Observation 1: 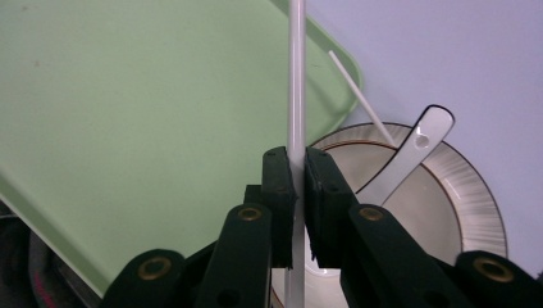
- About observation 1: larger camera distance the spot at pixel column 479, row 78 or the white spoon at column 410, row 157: The spot at pixel column 479, row 78
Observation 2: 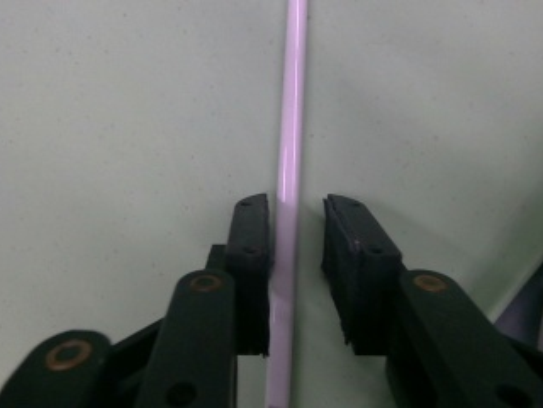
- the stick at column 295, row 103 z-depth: 10 cm
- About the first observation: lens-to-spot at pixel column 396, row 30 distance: 24 cm
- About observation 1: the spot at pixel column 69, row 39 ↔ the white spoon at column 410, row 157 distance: 27 cm
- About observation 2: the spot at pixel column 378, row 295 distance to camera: 7 cm
